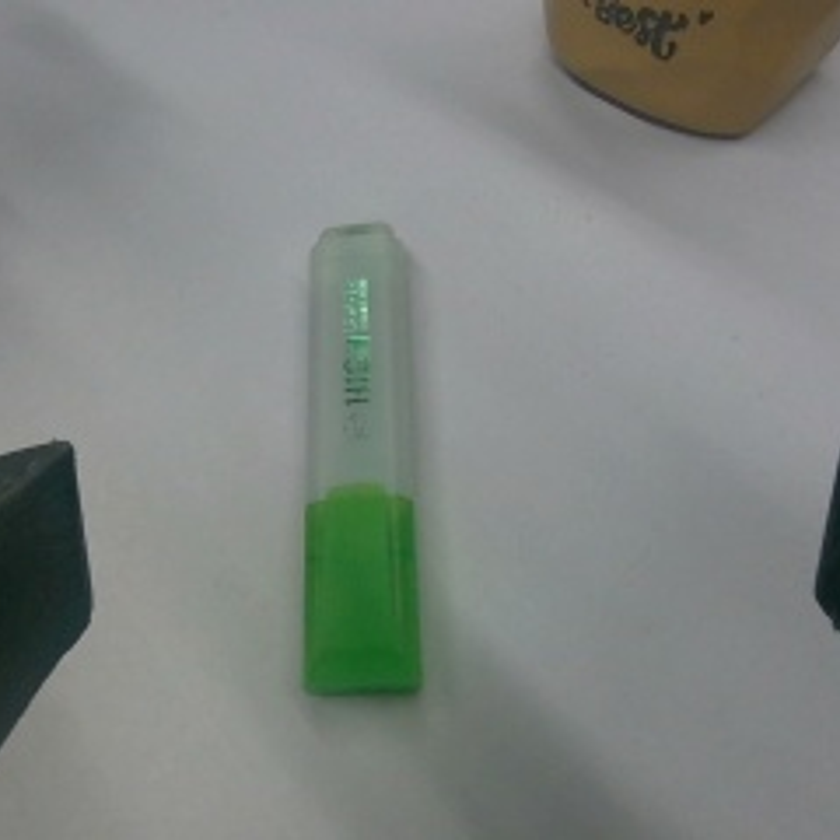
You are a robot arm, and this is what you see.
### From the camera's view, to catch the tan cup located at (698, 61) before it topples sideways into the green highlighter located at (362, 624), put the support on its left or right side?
left

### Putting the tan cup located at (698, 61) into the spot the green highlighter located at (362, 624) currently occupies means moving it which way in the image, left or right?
left

